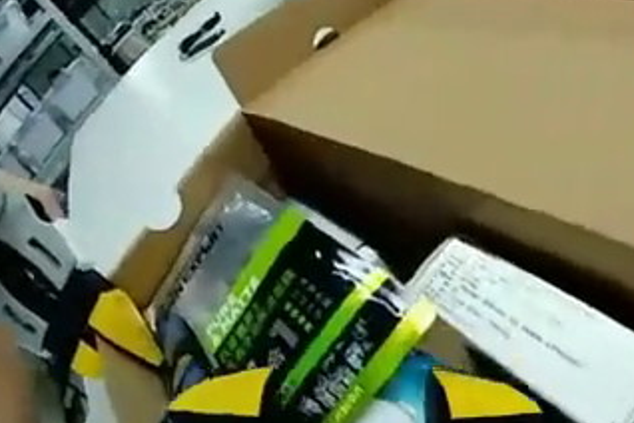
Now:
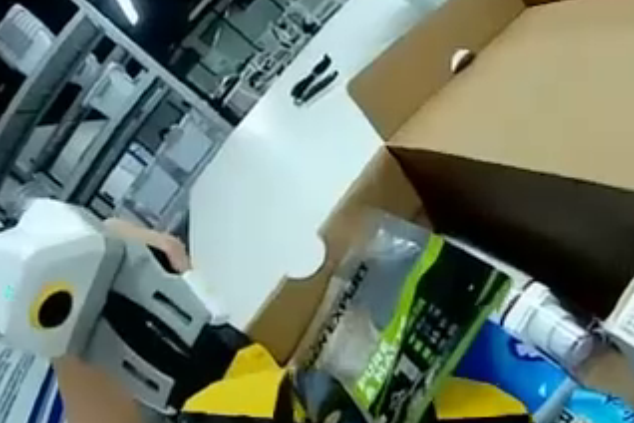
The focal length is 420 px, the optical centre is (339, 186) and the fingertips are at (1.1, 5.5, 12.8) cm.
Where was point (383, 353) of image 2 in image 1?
[230, 305]
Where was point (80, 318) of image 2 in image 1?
out of view
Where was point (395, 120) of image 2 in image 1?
[253, 88]
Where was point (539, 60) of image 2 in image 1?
[398, 46]
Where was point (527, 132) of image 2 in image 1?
[369, 112]
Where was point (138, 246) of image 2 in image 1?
[17, 195]
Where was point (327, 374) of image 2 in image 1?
[181, 320]
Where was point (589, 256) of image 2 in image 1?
[410, 228]
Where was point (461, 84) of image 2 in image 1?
[320, 60]
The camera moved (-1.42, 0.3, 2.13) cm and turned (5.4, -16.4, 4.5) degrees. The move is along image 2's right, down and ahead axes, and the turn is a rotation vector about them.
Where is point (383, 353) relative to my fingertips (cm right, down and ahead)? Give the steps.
Same point in image 1: (230, 305)
Lens distortion: too large to triangulate
Depth by eye ≈ 14.1 cm
Right of the camera ≈ 1.6 cm
Down from the camera ≈ 6.0 cm
Offset = (right, down, depth) − fingertips = (1.6, 6.0, 14.1) − (1.1, 5.5, 12.8) = (0.5, 0.5, 1.3) cm
Is that point where the fingertips would close? maybe
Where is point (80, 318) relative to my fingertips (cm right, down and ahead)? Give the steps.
Same point in image 1: out of view, so can't triangulate
Depth by eye ≈ 17.5 cm
Right of the camera ≈ -13.0 cm
Down from the camera ≈ 6.7 cm
Offset = (right, down, depth) − fingertips = (-13.0, 6.7, 17.5) − (1.1, 5.5, 12.8) = (-14.1, 1.2, 4.7) cm
Is that point where the fingertips would close? no
